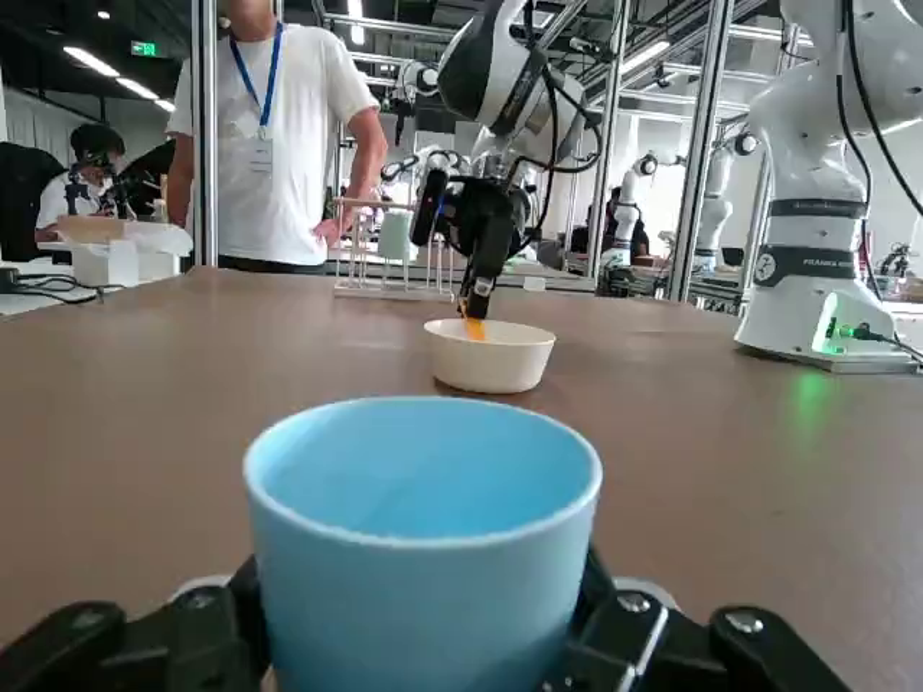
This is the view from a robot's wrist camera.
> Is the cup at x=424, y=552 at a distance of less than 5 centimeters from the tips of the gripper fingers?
no
